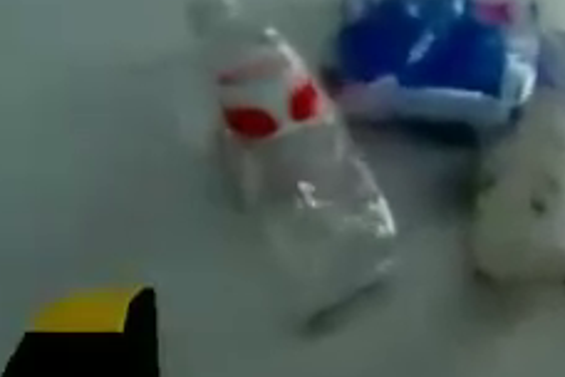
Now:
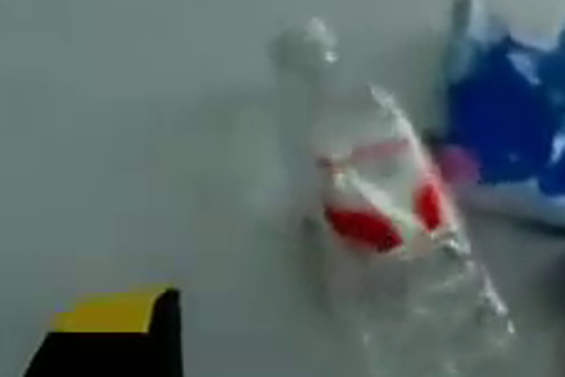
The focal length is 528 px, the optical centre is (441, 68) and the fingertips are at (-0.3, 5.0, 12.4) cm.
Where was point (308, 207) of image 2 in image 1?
[217, 124]
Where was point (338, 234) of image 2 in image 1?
[235, 134]
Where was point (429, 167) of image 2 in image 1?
[309, 77]
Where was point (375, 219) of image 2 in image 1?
[261, 114]
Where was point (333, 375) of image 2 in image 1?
[250, 267]
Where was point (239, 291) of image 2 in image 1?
[171, 207]
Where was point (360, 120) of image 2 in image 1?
[248, 45]
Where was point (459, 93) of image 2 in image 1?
[351, 33]
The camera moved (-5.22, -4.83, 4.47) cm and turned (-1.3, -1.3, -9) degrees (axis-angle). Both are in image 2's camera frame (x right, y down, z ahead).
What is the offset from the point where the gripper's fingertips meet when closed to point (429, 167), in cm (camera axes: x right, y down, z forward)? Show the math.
Same point in image 1: (309, 77)
Lens distortion: small
Corrected for the turn = (309, 77) rotated by (1.3, 1.3, 9) degrees = (323, 45)
Disparity in y = 45 - 167 = -122 px
Pixels from centre = 45 - 68 = -23 px
Depth = (focal length * move down - pixels from centre * move ahead) / disparity = (528 * (-4.83) - (-23) * 4.47) / (-122) = (-2550.24 - (-102.81)) / (-122) = -2447.43 / (-122) = 20.1 cm
Right of the camera = (x - centre x) * depth / focal length = (429 - 441) * 20.1 / 528 = -0.5 cm
Down from the camera = (y - centre y) * depth / focal length = (167 - 68) * 20.1 / 528 = 3.8 cm
From the fingertips = (right, down, depth) - fingertips = (-0.5, 3.8, 20.1) - (-0.3, 5.0, 12.4) = (-0.2, -1.2, 7.7) cm
Between the fingers? no
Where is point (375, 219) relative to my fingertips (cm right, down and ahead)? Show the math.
Same point in image 1: (261, 114)
Lens distortion: small
Corrected for the turn = (261, 114) rotated by (1.3, 1.3, 9) degrees = (270, 74)
Disparity in y = 74 - 219 = -145 px
Pixels from centre = 74 - 68 = 6 px
Depth = (focal length * move down - pixels from centre * move ahead) / disparity = (528 * (-4.83) - 6 * 4.47) / (-145) = (-2550.24 - 26.82) / (-145) = -2577.06 / (-145) = 17.8 cm
Right of the camera ~ -2.3 cm
Down from the camera ~ 5.3 cm
From the fingertips = (right, down, depth) - fingertips = (-2.3, 5.3, 17.8) - (-0.3, 5.0, 12.4) = (-2.0, 0.3, 5.4) cm
Between the fingers? no
